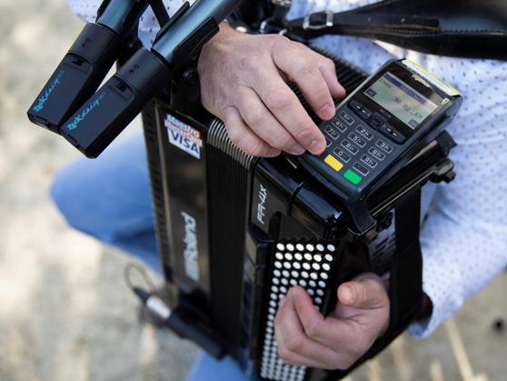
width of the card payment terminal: 9 cm
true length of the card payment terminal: 15 cm
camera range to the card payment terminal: 85 cm
